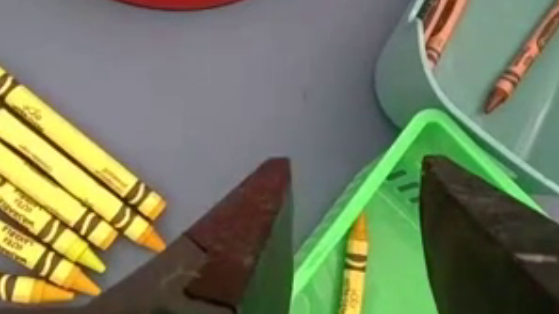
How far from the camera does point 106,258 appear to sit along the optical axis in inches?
8.87

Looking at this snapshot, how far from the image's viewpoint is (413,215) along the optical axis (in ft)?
0.854

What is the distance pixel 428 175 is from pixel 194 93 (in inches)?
6.17

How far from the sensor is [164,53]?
9.54 inches

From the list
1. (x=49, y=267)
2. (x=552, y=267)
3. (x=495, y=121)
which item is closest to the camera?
(x=552, y=267)

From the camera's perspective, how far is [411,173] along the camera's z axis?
0.793 ft

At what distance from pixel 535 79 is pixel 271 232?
0.825 feet

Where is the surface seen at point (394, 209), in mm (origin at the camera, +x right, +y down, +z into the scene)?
(49, 22, 261)

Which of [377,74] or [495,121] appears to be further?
[495,121]

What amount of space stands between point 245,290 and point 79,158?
17.1 centimetres

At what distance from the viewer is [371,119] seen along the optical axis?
0.871ft

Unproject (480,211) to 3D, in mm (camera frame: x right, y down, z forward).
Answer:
(27, 7, 82)

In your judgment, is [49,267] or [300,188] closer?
[49,267]

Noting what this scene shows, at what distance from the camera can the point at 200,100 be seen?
0.801ft

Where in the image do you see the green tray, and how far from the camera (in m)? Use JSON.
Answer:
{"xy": [405, 222], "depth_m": 0.262}

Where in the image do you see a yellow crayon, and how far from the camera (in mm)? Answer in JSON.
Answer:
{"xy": [347, 299], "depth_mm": 242}

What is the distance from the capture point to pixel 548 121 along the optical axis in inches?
11.24

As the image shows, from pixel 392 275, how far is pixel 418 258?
0.048ft

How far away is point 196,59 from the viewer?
246mm
